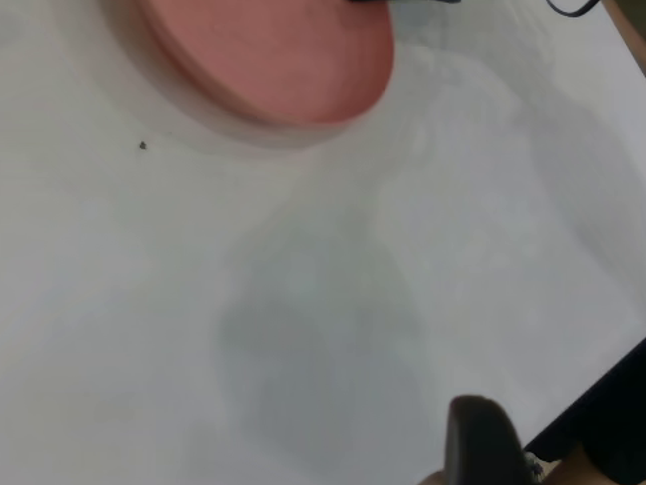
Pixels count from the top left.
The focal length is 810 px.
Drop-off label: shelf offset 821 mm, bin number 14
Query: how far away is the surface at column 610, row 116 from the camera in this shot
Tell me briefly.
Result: 711 mm or so.
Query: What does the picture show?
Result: A pink, shallow round dish sits on a pale surface with soft shadows, with dark gripper parts at the edges of the view.
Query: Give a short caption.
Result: Pink dish on a white surface
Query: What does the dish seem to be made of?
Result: It looks like plastic, though it could be another smooth material.
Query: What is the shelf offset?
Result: 821 mm
